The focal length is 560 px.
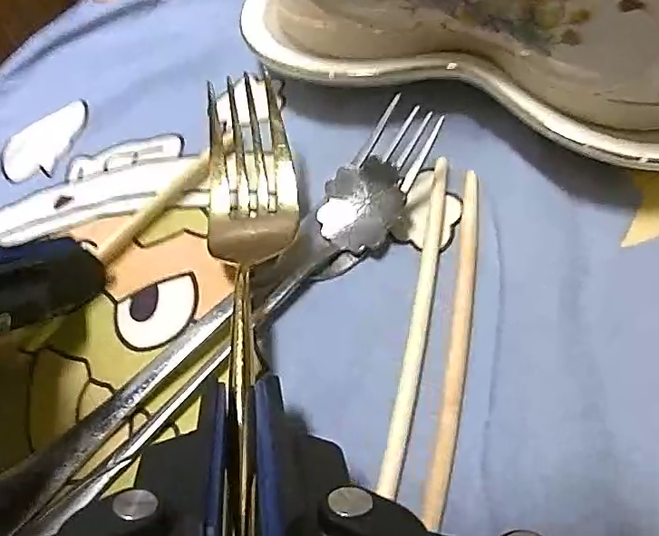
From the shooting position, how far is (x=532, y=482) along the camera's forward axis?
0.386 feet

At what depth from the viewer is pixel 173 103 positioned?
211 millimetres

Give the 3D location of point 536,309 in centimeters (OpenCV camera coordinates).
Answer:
(5.6, 1.1, 14.2)

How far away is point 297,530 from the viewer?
0.250 ft

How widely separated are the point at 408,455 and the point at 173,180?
4.78 inches

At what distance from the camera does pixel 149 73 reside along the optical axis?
0.221 m

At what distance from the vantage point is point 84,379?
148 millimetres

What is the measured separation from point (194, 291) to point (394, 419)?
7.0 centimetres

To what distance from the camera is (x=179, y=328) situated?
0.154m

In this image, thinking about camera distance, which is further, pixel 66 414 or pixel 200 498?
pixel 66 414

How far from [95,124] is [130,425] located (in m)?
0.133

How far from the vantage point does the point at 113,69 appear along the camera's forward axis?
0.227m

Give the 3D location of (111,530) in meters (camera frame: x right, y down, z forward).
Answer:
(-0.029, 0.038, 0.068)

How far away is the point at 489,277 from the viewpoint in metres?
0.150

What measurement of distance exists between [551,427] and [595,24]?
9.6 centimetres

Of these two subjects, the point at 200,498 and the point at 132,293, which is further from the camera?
the point at 132,293

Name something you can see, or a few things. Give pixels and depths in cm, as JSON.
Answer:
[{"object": "flower-ended silver spoon", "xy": [353, 202], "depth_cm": 15.9}, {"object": "gold fork", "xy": [249, 212], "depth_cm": 14.8}, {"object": "silver fork", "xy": [399, 137], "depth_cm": 18.3}]

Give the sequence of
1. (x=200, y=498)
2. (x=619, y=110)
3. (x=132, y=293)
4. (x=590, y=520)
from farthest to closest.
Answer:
(x=132, y=293) > (x=619, y=110) > (x=590, y=520) > (x=200, y=498)
